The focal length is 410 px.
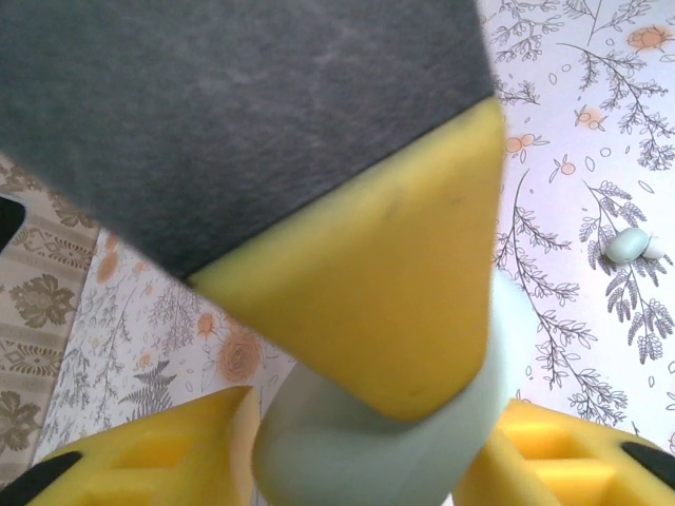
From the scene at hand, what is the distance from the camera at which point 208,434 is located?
0.068 meters

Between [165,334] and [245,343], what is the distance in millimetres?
106

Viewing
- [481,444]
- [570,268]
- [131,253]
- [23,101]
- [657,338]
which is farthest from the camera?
[131,253]

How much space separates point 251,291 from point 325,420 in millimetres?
39

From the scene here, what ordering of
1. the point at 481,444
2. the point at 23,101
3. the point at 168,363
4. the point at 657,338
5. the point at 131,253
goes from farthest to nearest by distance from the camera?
the point at 131,253, the point at 168,363, the point at 657,338, the point at 481,444, the point at 23,101

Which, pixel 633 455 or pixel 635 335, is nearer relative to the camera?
pixel 633 455

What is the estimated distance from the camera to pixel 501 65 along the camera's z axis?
32.2 centimetres

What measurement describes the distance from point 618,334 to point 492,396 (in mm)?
198

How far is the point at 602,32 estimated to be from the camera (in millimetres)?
290

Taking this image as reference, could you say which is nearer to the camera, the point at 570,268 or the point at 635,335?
the point at 635,335

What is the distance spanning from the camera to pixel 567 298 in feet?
0.765

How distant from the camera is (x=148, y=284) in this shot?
445 mm

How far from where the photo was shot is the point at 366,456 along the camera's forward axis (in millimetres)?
62

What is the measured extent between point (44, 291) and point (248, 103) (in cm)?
59.9

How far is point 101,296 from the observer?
481 millimetres

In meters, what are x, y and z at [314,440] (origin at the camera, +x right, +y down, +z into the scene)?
(-0.004, 0.030, 0.065)

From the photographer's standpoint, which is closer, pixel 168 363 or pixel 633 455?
pixel 633 455

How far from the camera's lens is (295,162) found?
0.112 feet

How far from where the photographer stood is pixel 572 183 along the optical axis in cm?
25.8

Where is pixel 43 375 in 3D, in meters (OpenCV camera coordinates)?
(-0.353, 0.145, 0.483)

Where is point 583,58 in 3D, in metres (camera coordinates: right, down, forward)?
(0.172, -0.139, 0.288)

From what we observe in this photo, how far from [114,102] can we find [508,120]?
0.314 metres

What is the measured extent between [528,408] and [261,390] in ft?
0.878
